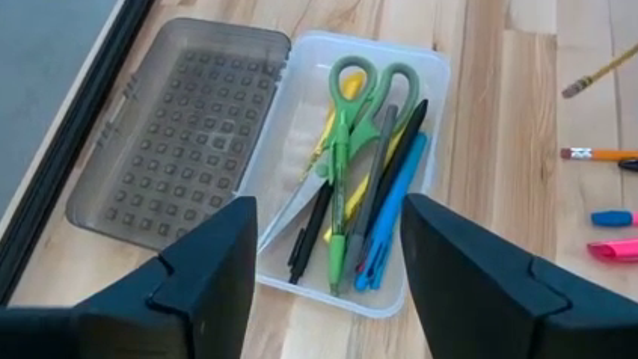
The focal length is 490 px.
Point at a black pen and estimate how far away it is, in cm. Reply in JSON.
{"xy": [308, 234], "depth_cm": 36.5}
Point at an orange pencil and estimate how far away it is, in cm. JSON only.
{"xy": [573, 153], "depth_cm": 37.7}
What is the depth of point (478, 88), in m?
0.419
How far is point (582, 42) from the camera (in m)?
0.425
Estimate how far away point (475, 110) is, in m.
0.409
